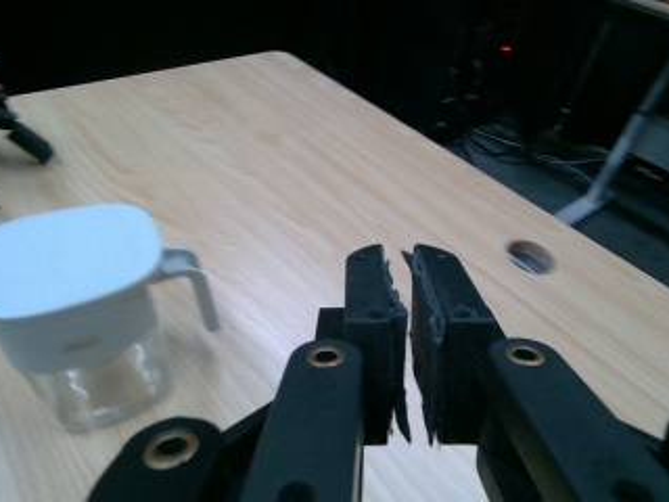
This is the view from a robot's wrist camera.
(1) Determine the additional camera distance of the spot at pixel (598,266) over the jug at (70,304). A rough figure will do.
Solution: Around 9 inches deeper.
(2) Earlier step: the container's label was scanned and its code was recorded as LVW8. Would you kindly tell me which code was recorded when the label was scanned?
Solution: The recorded code was LVW8.
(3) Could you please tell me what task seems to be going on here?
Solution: The gripper is held over a table near a lidded container, perhaps to handle it, but the exact task isn't clear.
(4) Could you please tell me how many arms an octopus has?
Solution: An octopus has eight arms.
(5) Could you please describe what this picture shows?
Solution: A black two-fingered gripper reaches over a light wood-grain table, with a clear container that has a white lid and handle on the left and a round hole in the tabletop on the right.
